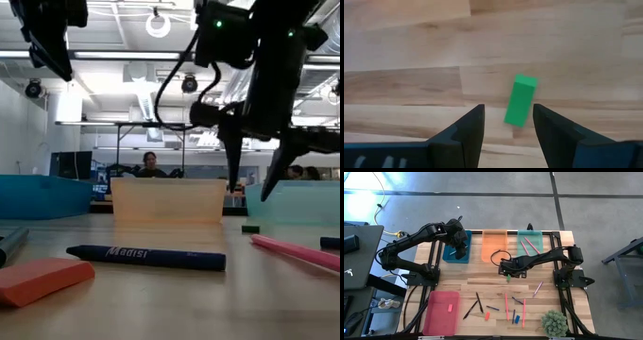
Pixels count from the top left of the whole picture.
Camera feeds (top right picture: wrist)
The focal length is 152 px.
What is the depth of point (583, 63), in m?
0.125
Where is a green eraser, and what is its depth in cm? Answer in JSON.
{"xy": [520, 100], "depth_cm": 14.0}
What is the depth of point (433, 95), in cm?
16.8
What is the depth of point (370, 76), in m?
0.182
